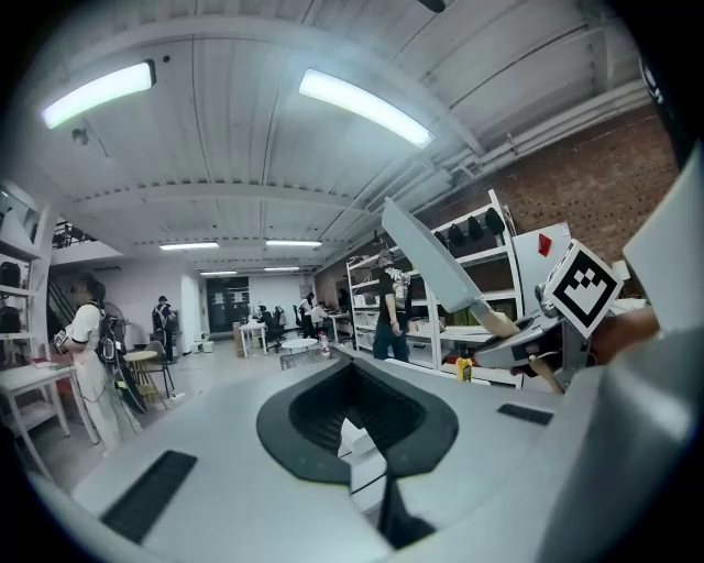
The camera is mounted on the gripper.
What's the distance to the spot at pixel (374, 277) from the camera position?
12.7 feet

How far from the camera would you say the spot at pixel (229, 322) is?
17.9 feet

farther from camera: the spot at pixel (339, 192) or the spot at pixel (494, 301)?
The spot at pixel (339, 192)

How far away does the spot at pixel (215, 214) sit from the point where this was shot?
8.0 feet

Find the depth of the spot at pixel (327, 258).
19.8 feet

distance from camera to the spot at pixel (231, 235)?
11.0 feet

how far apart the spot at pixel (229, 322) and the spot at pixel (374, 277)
18.7 feet

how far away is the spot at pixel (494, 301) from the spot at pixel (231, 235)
16.2 feet

